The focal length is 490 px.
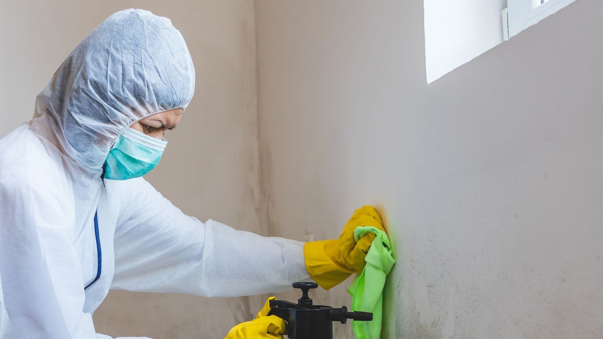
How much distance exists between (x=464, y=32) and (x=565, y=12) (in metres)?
0.37

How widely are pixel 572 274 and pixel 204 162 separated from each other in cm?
144

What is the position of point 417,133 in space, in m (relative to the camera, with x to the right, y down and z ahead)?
(0.23, -0.07, 0.97)

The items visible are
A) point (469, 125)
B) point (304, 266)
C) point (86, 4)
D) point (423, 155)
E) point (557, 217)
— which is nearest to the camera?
point (557, 217)

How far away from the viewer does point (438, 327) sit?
0.89 m

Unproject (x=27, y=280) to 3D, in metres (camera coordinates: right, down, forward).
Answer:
(-0.47, 0.19, 0.84)

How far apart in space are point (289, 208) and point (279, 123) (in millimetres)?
306

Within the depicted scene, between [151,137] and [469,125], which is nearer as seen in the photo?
[469,125]

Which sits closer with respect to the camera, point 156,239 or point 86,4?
point 156,239

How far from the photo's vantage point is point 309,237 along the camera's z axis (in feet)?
4.85

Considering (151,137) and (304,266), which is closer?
(151,137)

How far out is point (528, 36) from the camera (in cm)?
68

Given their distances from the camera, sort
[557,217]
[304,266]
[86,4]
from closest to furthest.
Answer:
1. [557,217]
2. [304,266]
3. [86,4]

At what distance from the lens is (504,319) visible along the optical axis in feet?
2.35

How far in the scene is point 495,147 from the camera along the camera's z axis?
2.42ft

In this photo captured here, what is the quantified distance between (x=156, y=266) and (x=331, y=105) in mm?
627

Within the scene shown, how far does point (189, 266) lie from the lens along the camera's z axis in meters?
1.27

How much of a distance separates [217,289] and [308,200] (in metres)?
0.39

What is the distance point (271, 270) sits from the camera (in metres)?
1.24

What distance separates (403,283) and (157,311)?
3.40 ft

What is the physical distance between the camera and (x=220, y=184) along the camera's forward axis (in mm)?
1867

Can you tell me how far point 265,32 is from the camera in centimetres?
187

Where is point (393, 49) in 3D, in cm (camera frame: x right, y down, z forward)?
(20, -26, 105)
